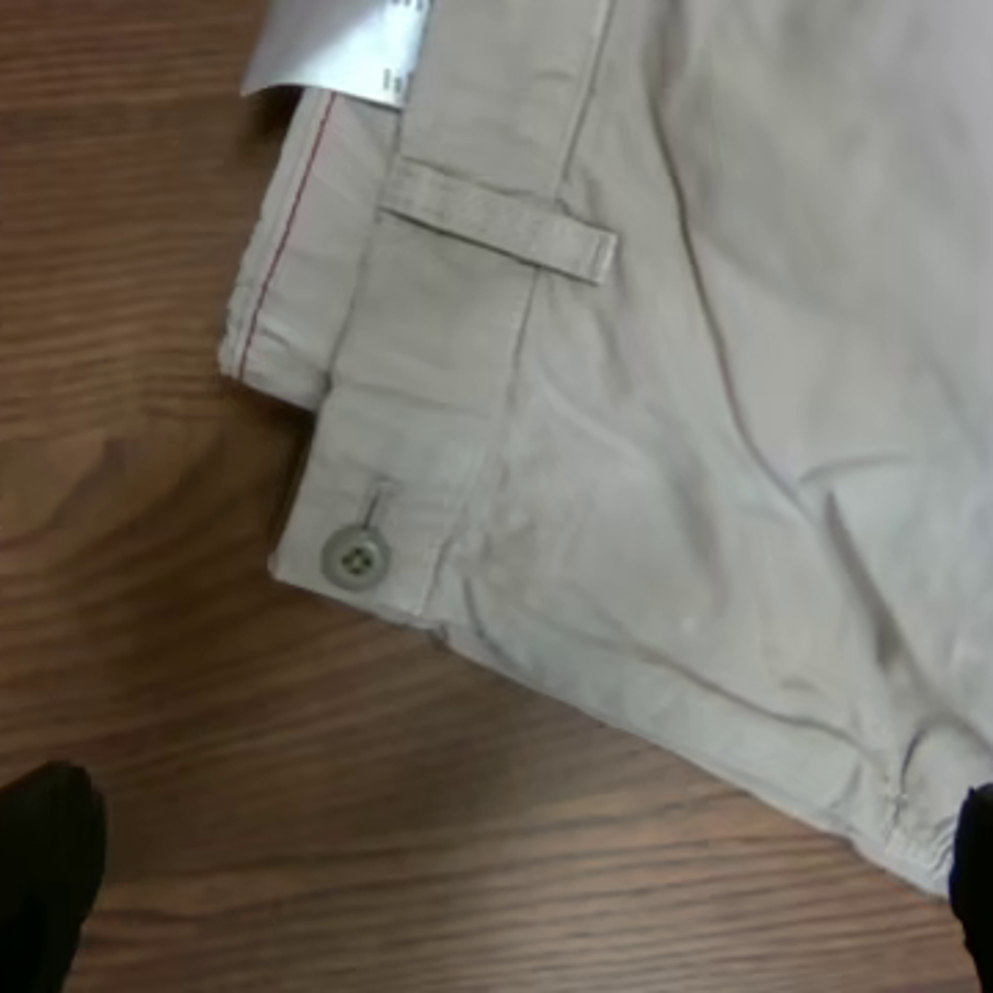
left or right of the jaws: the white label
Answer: Left.
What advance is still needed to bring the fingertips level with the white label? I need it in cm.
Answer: About 19.9cm.
